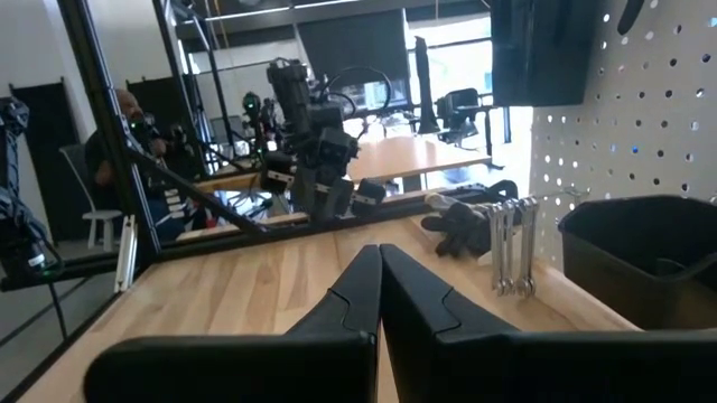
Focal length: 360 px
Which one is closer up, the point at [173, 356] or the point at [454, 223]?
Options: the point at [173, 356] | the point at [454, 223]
the point at [173, 356]
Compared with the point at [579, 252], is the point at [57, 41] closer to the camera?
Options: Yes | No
No
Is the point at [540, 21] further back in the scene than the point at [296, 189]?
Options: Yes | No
No
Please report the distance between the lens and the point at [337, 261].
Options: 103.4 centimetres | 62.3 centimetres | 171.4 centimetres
62.3 centimetres
